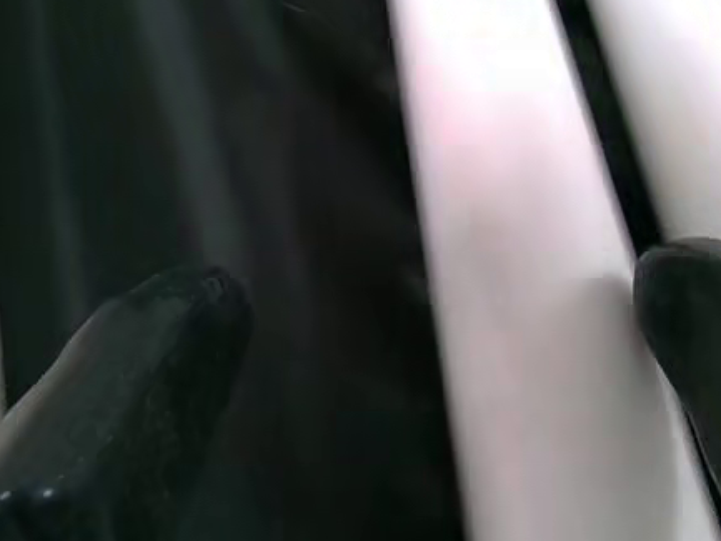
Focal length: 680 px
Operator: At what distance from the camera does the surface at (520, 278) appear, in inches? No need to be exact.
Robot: Estimated at 4 in.
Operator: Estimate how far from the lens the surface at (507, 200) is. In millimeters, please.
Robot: I'd estimate 106 mm.
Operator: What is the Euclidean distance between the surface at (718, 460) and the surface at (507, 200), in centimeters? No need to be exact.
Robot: Close to 5 cm.
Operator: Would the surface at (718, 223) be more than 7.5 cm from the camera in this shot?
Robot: yes
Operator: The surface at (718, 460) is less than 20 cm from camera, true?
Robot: yes
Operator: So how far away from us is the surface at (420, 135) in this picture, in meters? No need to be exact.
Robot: I'd estimate 0.11 m.
